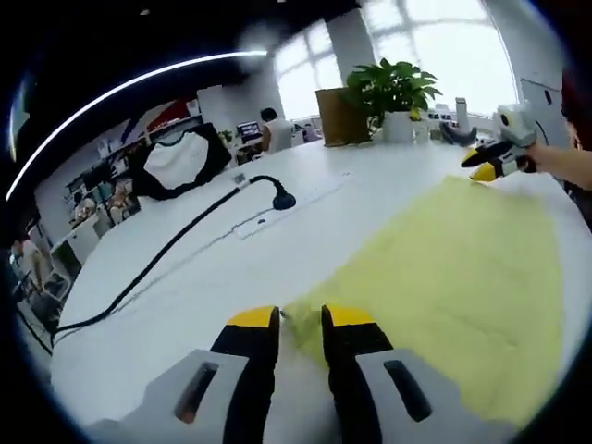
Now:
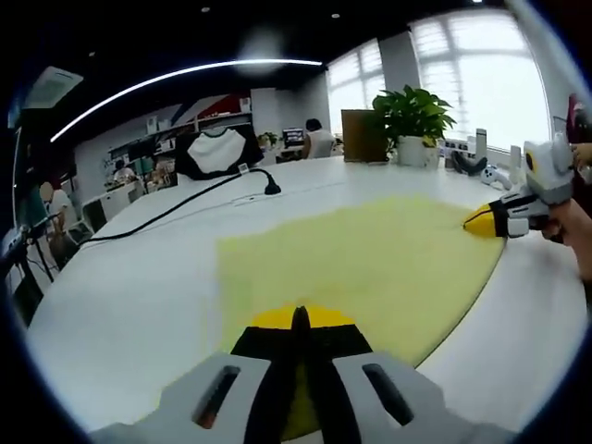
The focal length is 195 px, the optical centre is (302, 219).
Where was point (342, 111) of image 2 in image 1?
[317, 93]
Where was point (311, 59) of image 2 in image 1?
[256, 49]
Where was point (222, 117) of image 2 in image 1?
[172, 124]
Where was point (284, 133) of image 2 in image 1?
[239, 129]
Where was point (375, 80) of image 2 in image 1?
[325, 60]
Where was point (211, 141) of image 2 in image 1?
[169, 151]
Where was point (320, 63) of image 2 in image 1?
[266, 51]
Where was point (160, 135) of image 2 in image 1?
[113, 157]
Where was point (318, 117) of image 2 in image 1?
[272, 105]
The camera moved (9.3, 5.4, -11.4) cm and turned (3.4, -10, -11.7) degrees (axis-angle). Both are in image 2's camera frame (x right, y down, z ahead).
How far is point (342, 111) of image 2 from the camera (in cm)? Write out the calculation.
Same point in image 1: (317, 93)
Lens distortion: too large to triangulate
Depth by eye ~ 78.5 cm
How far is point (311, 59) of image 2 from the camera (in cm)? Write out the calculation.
Same point in image 1: (256, 49)
Lens distortion: too large to triangulate
Depth by eye ~ 304.6 cm
